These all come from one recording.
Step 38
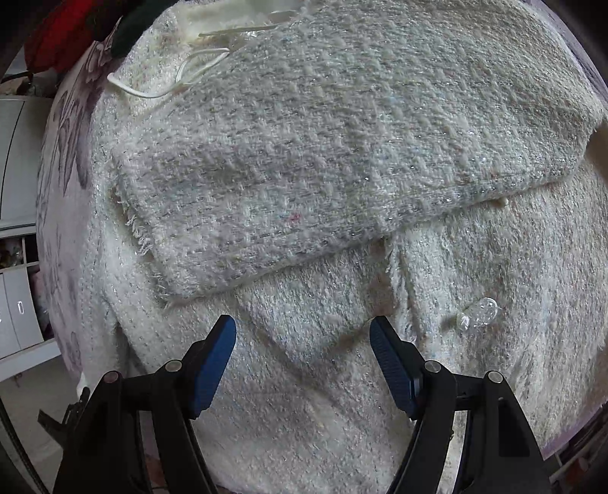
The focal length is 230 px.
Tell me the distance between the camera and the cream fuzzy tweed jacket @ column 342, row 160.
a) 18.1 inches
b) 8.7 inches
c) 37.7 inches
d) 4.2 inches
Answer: d)
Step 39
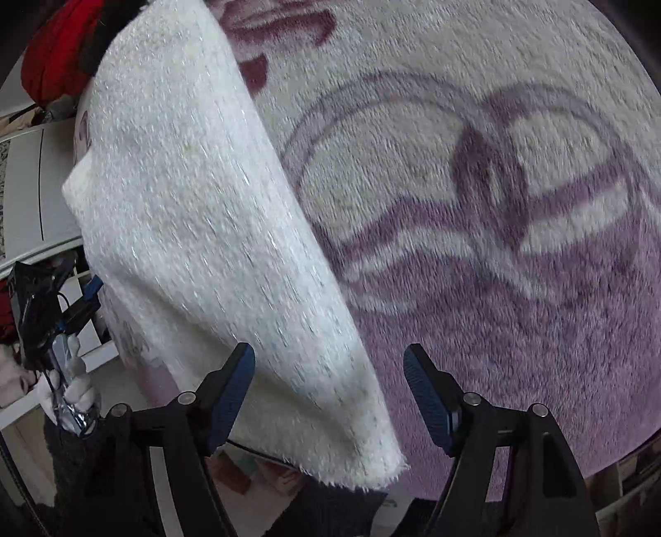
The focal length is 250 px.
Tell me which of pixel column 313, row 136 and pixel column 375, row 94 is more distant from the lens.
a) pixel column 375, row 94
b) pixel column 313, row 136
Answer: b)
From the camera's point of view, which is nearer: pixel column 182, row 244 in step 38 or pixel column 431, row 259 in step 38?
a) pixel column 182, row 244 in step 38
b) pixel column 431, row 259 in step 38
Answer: b)
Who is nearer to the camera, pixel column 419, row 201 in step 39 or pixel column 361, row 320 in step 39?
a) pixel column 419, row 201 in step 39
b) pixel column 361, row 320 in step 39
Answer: a)
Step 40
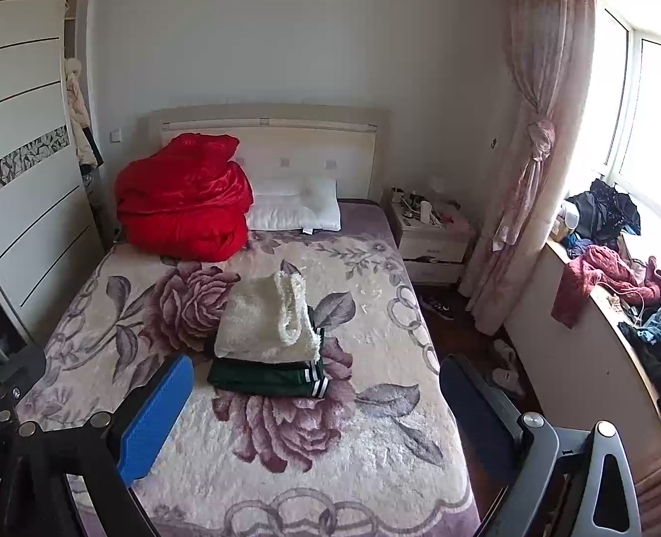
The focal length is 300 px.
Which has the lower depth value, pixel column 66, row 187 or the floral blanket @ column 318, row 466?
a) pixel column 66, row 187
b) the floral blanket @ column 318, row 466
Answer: b)
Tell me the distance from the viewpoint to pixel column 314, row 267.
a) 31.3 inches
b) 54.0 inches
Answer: b)
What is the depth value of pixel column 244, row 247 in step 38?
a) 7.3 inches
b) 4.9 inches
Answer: b)
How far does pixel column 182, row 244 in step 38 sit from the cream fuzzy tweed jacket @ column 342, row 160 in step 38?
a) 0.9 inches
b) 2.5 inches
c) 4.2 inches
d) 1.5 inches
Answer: c)
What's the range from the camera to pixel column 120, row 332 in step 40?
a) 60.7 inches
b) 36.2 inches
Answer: b)
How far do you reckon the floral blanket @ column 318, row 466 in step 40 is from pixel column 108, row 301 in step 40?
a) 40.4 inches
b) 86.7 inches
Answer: a)
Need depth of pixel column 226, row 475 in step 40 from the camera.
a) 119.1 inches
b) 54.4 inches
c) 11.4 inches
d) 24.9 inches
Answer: d)
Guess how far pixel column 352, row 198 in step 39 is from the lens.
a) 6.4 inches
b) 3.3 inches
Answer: a)
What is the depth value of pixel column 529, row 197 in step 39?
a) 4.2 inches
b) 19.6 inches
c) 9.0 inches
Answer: a)
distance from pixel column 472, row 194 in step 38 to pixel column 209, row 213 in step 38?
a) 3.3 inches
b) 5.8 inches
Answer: b)
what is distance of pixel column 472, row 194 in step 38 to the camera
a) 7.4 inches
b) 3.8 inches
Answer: b)
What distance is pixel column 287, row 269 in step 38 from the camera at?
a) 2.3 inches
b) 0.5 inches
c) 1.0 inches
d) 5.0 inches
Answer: d)
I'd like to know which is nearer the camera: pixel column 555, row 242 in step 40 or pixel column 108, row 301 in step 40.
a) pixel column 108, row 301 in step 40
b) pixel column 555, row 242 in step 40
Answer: a)
